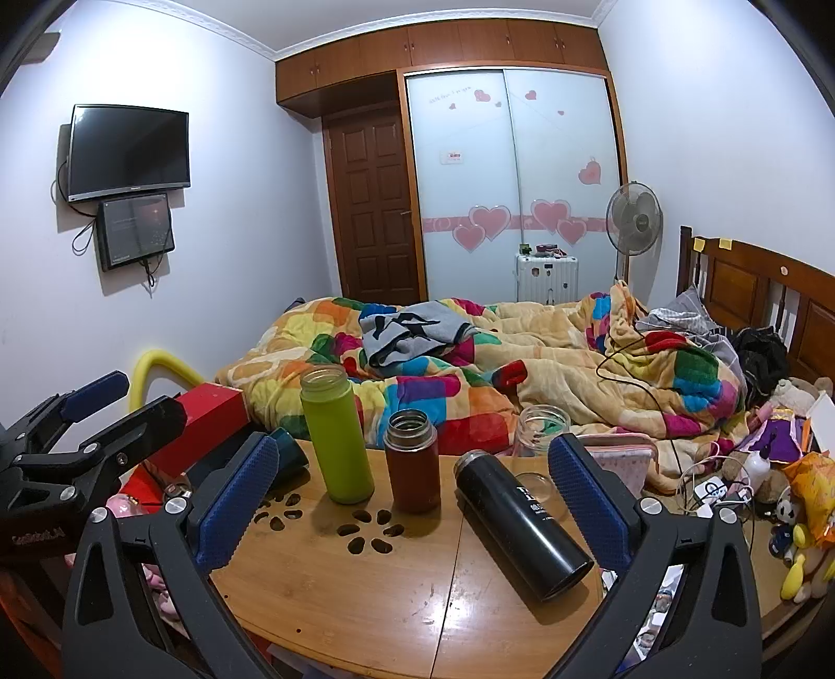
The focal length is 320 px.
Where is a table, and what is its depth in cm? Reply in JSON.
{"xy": [365, 601], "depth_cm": 24.9}
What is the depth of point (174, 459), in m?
0.515
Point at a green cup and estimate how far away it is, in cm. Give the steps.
Position in the image: (337, 436)
Opposite edges: (311, 441), (362, 429)
Size in the image = sqrt((362 - 311)**2 + (441 - 429)**2) = 52 px
Physical size ~ 6.2 cm
Depth = focal length * physical size / size in the image = 320 * 6.2 / 52 = 38.2 cm
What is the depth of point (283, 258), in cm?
227.9
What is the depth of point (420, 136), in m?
1.931
